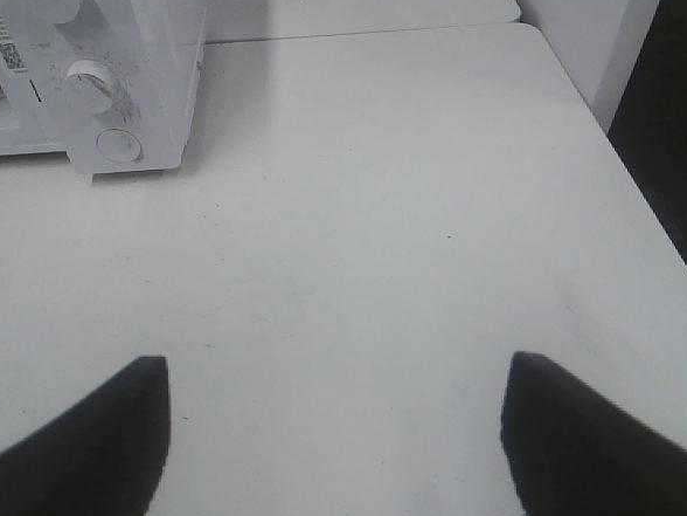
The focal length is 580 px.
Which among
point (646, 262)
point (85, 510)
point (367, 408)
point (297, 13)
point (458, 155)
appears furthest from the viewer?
point (297, 13)

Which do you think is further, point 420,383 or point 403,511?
point 420,383

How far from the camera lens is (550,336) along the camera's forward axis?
0.424 m

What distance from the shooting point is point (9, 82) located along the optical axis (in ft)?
1.468

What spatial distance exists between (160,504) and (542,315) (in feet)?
0.949

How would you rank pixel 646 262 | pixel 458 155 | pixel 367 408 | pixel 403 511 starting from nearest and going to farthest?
pixel 403 511
pixel 367 408
pixel 646 262
pixel 458 155

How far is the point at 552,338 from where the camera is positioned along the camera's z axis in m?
0.424

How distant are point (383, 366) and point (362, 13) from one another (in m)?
0.503

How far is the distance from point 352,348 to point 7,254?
0.300 meters

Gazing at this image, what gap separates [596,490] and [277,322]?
1.181ft

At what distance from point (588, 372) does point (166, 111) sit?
14.89 inches

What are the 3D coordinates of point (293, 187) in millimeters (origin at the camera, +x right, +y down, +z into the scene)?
(-45, -64, 531)

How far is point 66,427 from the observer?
87 millimetres

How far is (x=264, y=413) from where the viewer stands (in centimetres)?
39.0

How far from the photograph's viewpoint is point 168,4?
0.508 metres

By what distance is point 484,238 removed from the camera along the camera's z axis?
0.487 metres

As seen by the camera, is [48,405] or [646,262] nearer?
[48,405]

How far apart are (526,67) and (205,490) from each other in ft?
1.766

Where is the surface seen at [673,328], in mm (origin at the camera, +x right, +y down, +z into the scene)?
(237, 50, 429)

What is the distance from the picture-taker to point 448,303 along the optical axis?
1.458 ft

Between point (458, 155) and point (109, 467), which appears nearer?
point (109, 467)

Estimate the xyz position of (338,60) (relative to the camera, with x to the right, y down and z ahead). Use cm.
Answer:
(-0.6, -22.7, 66.7)

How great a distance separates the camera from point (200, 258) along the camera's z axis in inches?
18.81
